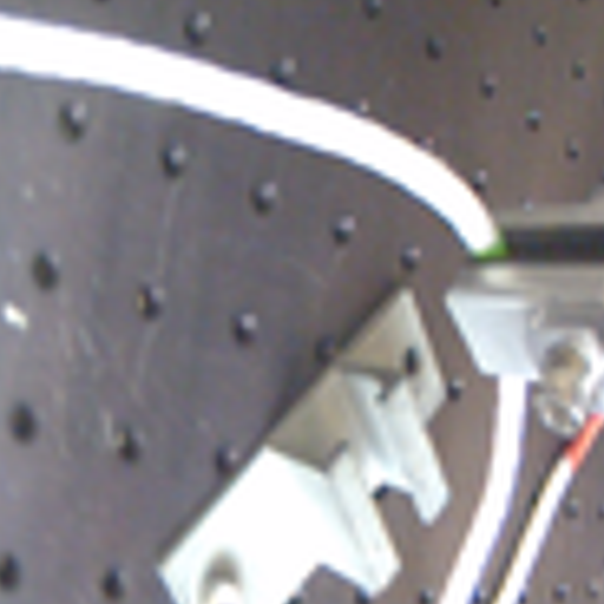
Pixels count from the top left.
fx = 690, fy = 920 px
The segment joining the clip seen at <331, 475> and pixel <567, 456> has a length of 12.3 centimetres.
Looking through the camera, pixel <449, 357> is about 20.3 centimetres away.
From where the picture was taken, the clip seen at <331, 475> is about 14.9 centimetres away.
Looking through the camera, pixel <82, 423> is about 14.3 centimetres away.
